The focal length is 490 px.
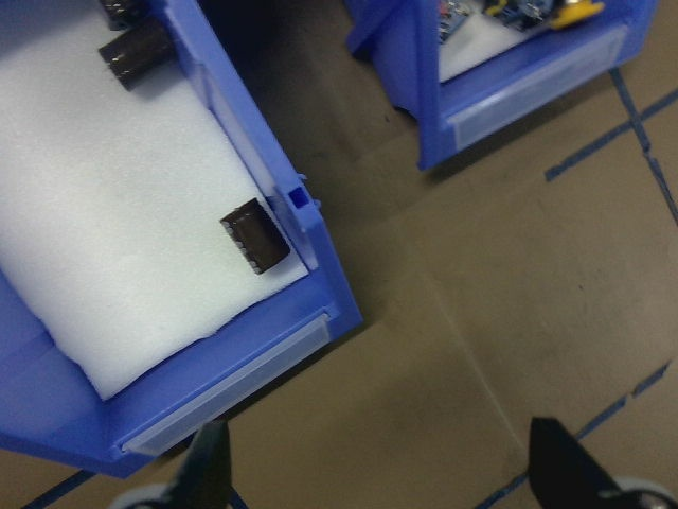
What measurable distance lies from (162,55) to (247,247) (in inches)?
5.09

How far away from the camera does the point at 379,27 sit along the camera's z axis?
0.330 meters

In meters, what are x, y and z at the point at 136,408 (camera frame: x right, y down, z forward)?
(-0.136, 0.101, 0.320)

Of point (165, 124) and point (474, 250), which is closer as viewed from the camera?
point (165, 124)

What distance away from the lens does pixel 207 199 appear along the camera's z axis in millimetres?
335

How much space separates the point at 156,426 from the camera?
1.012ft

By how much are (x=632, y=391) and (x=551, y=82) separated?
0.308 meters

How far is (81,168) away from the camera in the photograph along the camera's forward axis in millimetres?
315

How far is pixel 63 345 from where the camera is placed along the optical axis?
1.066ft

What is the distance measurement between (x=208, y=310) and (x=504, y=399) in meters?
0.274

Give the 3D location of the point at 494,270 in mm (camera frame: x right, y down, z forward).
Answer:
(130, 15, 424)

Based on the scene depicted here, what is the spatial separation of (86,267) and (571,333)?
0.402 m

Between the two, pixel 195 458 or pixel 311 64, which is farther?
pixel 311 64

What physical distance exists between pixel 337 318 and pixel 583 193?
260 mm

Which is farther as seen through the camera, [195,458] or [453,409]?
[453,409]

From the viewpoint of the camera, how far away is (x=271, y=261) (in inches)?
12.93

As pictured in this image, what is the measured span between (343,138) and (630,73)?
0.265 metres

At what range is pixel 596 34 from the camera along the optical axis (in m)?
0.349

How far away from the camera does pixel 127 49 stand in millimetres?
292

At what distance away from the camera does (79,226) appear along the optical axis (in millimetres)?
320

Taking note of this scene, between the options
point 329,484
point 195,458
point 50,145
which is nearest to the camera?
point 195,458

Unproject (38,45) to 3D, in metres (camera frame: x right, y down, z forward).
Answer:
(-0.189, -0.129, 0.301)

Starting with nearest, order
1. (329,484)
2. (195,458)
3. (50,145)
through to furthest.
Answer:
(195,458) < (50,145) < (329,484)
